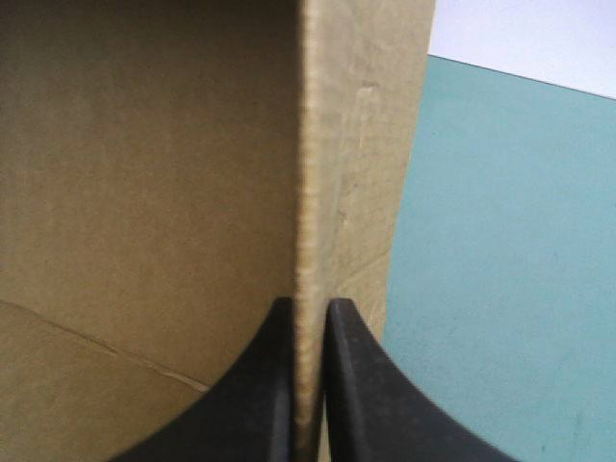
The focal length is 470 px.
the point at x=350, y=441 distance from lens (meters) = 0.07
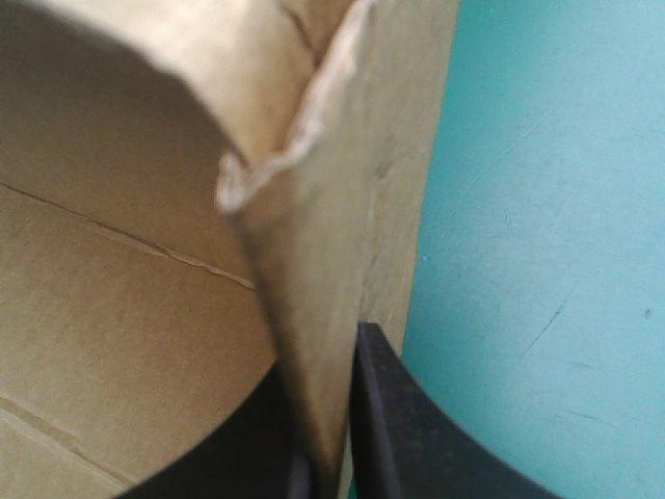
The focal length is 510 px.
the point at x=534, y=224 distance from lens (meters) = 0.27
